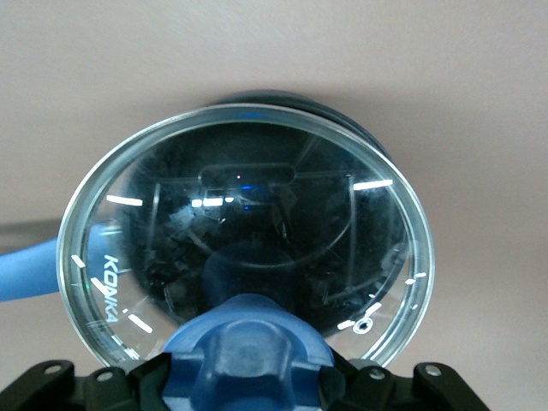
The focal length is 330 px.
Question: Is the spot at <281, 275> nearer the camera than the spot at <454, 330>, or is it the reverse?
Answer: spot at <281, 275>

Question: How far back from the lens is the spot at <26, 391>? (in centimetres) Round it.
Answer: 9

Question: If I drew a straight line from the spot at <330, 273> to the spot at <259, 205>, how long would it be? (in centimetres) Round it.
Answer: 6

